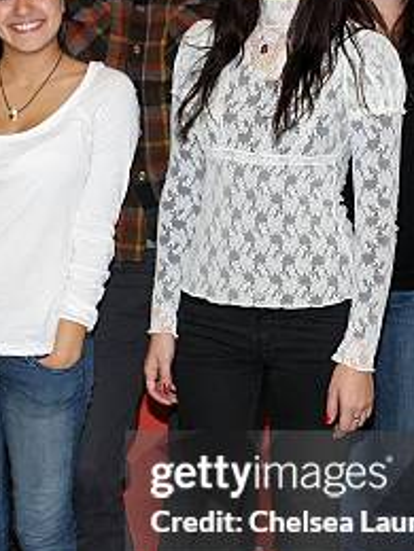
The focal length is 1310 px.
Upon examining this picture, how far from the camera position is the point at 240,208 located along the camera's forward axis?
7.44 feet

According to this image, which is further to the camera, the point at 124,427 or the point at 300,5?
the point at 124,427

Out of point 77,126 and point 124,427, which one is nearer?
point 77,126

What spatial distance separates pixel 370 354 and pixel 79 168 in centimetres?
60

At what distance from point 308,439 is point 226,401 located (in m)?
0.16

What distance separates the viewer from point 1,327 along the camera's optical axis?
2305 mm

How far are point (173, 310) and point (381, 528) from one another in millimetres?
788

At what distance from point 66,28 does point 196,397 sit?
2.60 ft

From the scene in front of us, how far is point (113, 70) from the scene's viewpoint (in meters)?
2.41

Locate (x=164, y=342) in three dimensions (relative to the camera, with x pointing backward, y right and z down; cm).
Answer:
(-240, -8, 12)

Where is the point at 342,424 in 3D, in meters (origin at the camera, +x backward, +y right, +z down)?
(-2.28, 0.23, 0.26)

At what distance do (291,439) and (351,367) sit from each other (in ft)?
0.59

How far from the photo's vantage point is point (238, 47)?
7.58 ft

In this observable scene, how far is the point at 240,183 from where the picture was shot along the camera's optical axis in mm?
2262

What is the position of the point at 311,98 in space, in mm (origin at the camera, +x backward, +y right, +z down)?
(-2227, 176, -299)

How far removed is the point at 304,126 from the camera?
87.9 inches

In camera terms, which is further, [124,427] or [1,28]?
[124,427]

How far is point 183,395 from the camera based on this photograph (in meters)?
2.37

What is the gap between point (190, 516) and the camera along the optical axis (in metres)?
2.57

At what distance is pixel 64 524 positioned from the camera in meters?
2.46

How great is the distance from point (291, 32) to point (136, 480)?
1.36 metres
